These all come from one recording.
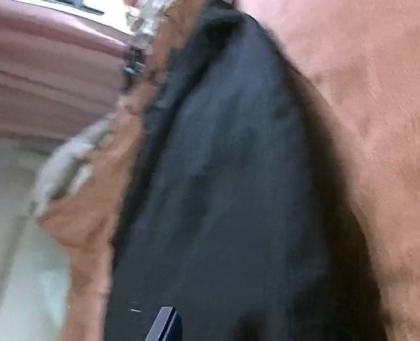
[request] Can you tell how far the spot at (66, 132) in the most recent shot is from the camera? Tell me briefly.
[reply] 78.2 inches.
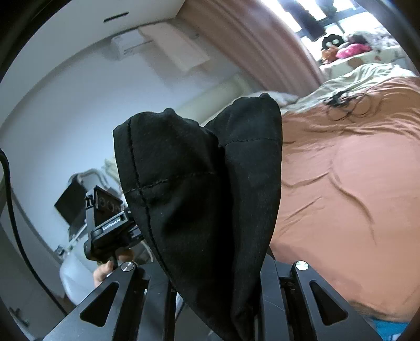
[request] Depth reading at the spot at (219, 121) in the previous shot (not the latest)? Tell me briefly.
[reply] Close to 10.9 inches.
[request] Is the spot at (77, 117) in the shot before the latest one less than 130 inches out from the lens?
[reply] yes
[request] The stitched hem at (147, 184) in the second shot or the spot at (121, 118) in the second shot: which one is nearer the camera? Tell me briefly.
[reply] Closer: the stitched hem at (147, 184) in the second shot
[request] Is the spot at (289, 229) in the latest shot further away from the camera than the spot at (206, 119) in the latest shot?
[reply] no
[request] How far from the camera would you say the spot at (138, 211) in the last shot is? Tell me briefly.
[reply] Estimated at 2.6 inches.
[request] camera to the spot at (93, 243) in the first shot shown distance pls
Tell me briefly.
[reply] Around 47.0 inches.
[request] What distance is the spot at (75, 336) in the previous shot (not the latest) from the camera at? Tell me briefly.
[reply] About 40.1 inches.
